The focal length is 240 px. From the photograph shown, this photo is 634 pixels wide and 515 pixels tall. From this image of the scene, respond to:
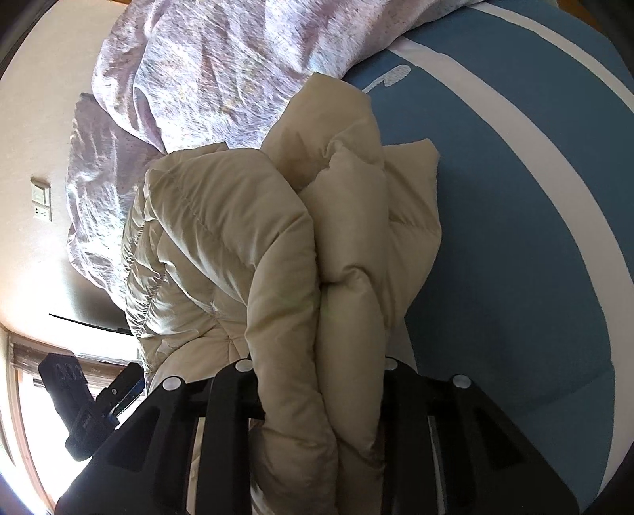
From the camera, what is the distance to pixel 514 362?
3.04 inches

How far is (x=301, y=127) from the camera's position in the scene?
0.097 meters

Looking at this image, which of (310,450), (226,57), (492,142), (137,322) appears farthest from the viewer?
(226,57)

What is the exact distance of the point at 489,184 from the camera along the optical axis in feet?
0.340

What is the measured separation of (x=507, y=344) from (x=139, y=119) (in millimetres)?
424

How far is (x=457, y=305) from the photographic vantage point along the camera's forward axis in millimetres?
105

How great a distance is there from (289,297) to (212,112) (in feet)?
0.889

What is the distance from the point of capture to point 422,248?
0.325ft

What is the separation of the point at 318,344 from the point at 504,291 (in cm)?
9.0

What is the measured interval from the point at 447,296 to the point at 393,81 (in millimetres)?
184

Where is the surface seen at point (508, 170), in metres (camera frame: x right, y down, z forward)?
(0.104, -0.047, 0.096)

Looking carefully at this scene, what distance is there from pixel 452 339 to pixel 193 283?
0.430 ft

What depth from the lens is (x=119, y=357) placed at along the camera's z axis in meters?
1.673

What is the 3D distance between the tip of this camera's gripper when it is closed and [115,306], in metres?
1.219

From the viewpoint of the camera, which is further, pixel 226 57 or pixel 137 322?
pixel 226 57

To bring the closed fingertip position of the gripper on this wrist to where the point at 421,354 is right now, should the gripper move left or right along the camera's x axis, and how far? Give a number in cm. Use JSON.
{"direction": "right", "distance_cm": 5.3}

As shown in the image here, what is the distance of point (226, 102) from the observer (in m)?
0.224

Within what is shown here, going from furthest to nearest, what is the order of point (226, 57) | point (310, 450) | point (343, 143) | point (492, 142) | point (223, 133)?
point (223, 133), point (226, 57), point (492, 142), point (343, 143), point (310, 450)

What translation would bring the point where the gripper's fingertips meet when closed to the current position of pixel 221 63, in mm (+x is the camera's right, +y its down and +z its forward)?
(-100, -239, 52)

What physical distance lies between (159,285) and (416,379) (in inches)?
5.46

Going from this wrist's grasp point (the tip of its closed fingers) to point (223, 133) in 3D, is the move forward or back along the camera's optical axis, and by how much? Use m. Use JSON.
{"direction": "forward", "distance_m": 0.133}

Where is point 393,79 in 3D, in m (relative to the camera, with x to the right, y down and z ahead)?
(0.068, -0.158, 0.167)

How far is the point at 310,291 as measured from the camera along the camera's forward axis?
73 millimetres

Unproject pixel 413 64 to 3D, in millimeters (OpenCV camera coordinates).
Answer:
(86, -172, 155)

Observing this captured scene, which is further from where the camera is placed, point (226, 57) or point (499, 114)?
point (226, 57)

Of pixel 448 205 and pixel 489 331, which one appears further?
pixel 448 205

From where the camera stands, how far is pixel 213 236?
91 mm
